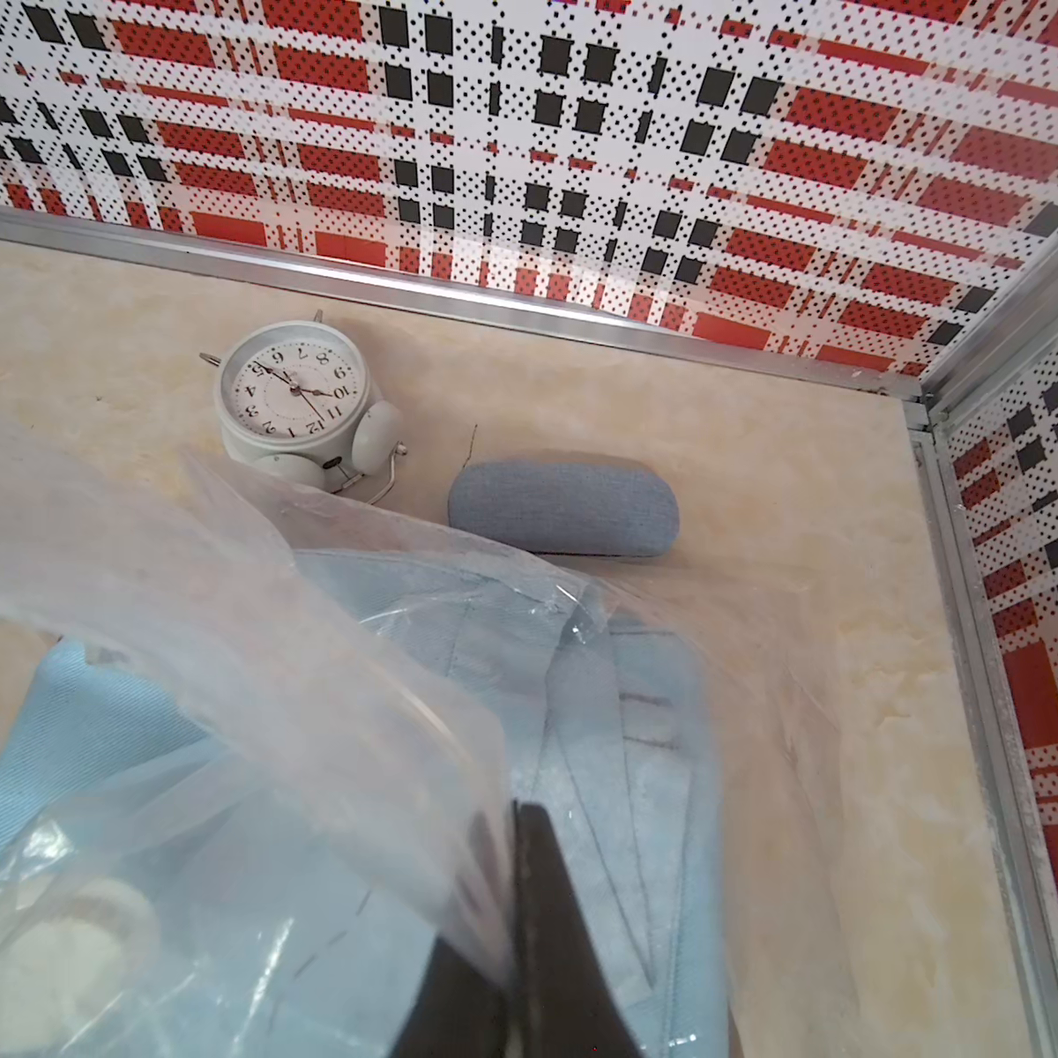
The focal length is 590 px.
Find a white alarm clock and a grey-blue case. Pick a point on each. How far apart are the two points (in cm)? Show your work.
White alarm clock: at (294, 392), depth: about 42.1 cm
Grey-blue case: at (558, 507), depth: about 41.3 cm
Gap across the image: about 20.2 cm
Depth gap = 42.1 - 41.3 = 0.8 cm
Distance = sqrt(gap across the image^2 + depth gap^2) = sqrt(20.2^2 + 0.8^2) = 20.2 cm
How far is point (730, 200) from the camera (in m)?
0.457
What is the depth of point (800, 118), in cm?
40.0
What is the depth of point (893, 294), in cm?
49.2
